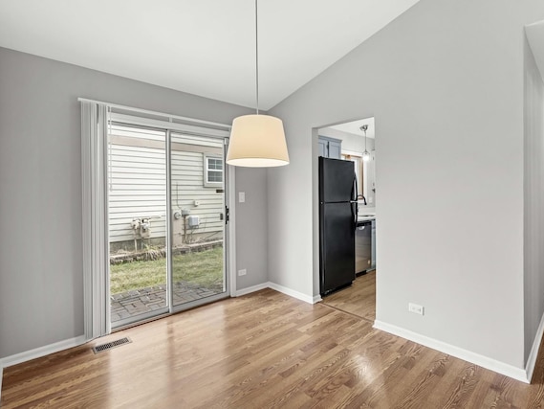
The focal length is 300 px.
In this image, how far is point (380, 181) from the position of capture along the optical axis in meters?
2.94

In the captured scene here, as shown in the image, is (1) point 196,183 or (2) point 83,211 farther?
(1) point 196,183

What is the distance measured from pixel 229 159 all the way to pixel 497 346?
243cm

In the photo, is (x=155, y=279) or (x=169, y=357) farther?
(x=155, y=279)

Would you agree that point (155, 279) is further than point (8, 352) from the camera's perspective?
Yes

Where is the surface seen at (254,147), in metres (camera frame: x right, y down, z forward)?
(-0.11, -0.35, 1.85)

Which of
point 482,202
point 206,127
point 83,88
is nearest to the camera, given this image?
point 482,202

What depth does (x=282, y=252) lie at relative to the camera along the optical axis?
4105mm

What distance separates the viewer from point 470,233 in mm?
2389

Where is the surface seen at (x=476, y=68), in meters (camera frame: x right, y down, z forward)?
(1.59, -1.06, 2.32)

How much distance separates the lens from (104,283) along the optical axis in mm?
2830

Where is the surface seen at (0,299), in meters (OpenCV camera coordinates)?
(-2.12, 0.74, 2.36)

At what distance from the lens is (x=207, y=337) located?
2.86 meters

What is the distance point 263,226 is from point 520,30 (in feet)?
10.7

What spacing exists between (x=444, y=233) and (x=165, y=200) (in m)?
2.79

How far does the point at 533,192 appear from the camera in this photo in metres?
2.51

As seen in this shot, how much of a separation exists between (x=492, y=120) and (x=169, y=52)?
2.77 metres

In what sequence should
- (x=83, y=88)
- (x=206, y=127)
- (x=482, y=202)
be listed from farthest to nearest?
1. (x=206, y=127)
2. (x=83, y=88)
3. (x=482, y=202)

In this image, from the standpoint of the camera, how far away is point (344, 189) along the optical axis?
4105 millimetres

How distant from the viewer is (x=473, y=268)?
2.39 m

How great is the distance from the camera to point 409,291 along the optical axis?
2773 mm

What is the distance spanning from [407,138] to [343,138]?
9.24 ft

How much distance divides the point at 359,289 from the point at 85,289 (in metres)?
3.27
